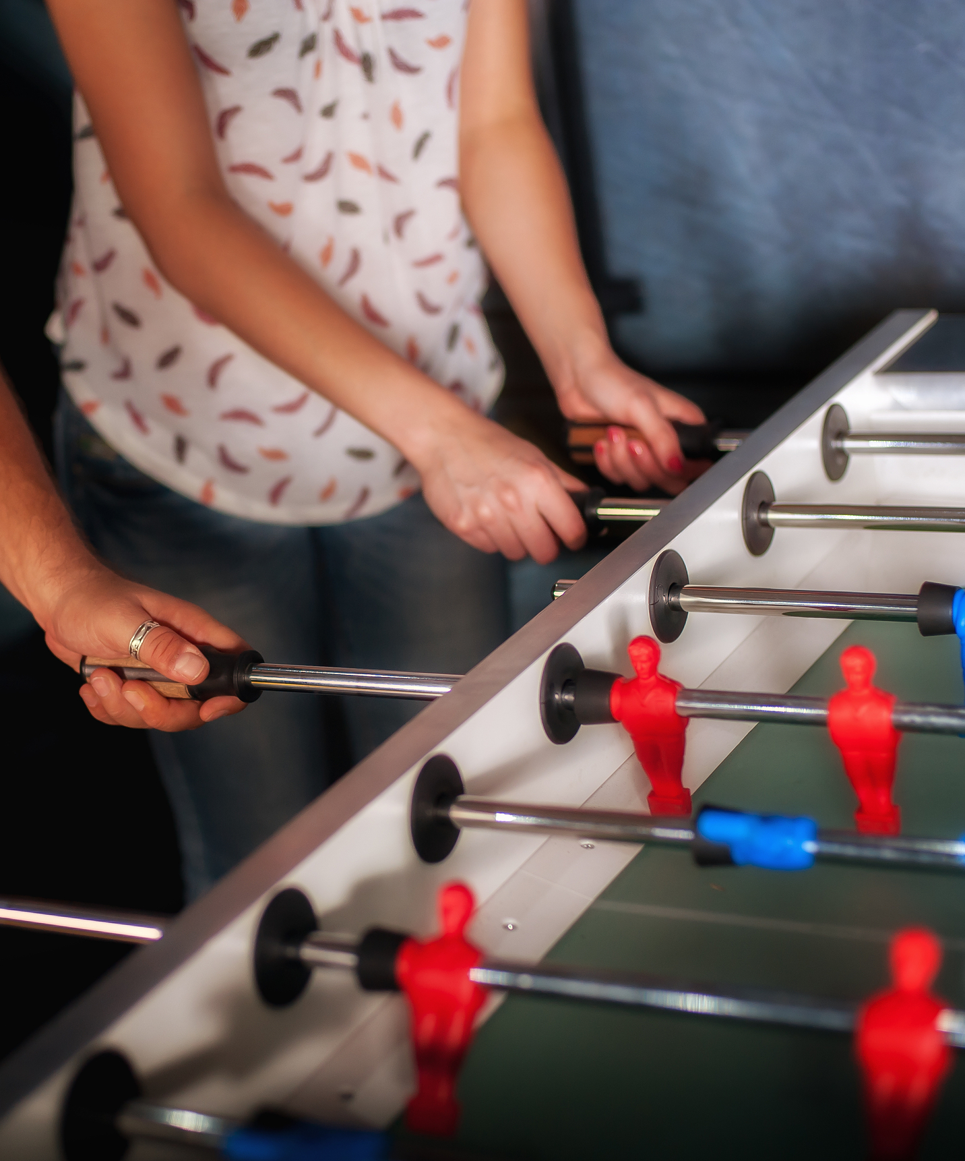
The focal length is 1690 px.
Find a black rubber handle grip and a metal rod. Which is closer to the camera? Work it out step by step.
Black rubber handle grip: pixel (228, 676), depth ≈ 97.4 cm
Metal rod: pixel (566, 821), depth ≈ 81.1 cm
Depths: 81.1 < 97.4
Closer: metal rod
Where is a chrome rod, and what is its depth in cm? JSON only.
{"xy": [665, 995], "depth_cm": 70.5}
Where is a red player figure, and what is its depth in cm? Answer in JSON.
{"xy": [440, 1010], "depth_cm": 72.7}
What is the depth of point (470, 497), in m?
1.24
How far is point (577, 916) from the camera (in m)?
0.90
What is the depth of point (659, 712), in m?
0.89
